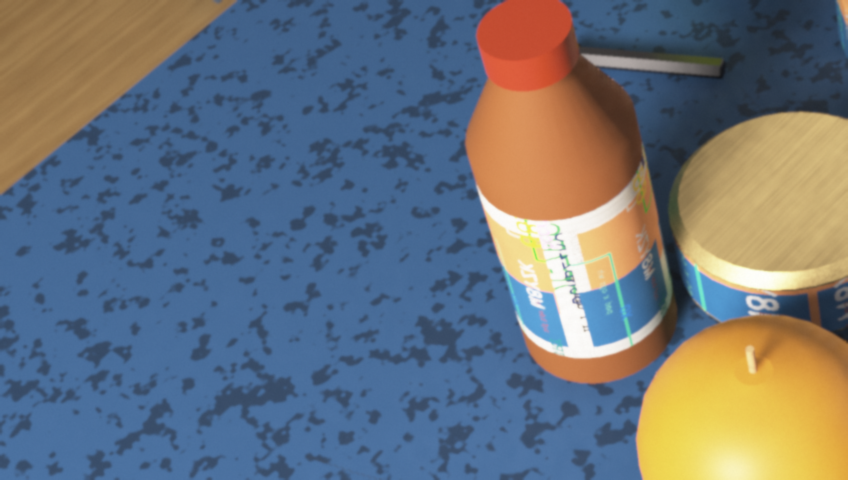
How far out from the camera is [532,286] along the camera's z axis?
2.042 feet

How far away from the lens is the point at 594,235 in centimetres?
59.8

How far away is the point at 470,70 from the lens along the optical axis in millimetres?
780

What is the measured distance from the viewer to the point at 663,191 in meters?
0.707

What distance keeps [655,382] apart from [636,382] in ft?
0.255

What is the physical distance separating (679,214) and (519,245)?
0.241 feet

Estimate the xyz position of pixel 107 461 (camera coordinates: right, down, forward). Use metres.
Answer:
(-0.118, 0.082, 0.682)

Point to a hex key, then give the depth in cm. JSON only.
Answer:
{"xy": [655, 62], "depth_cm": 74.7}

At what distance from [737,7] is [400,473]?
257mm

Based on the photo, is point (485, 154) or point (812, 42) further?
point (812, 42)

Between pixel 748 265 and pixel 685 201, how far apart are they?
3.9 centimetres

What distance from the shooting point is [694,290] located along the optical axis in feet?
2.151

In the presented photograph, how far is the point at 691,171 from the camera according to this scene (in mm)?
663

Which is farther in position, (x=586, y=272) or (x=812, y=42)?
(x=812, y=42)

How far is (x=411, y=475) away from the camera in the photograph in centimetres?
64.5

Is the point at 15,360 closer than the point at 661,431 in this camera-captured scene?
No

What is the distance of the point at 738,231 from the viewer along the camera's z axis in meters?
0.638

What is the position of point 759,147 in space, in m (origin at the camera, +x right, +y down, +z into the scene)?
(0.121, -0.033, 0.663)
